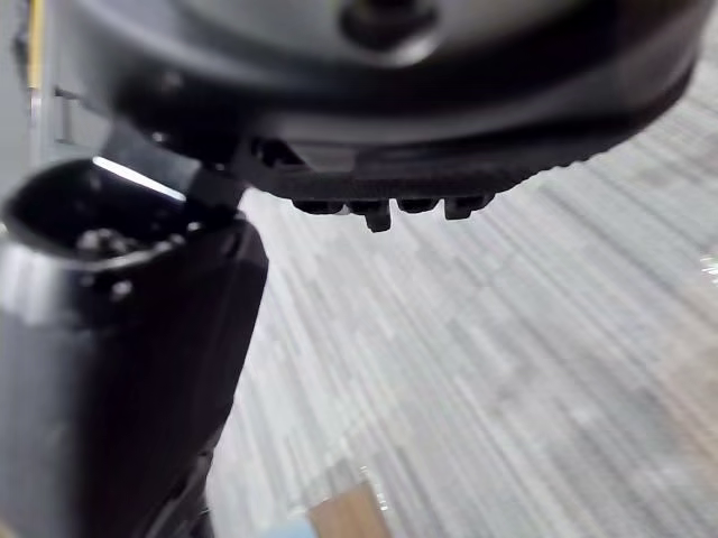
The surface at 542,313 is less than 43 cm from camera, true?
No
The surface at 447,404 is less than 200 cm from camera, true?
Yes
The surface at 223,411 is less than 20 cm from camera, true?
Yes
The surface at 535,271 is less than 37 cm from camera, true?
No
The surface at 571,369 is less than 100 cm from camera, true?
Yes
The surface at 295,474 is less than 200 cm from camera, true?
Yes
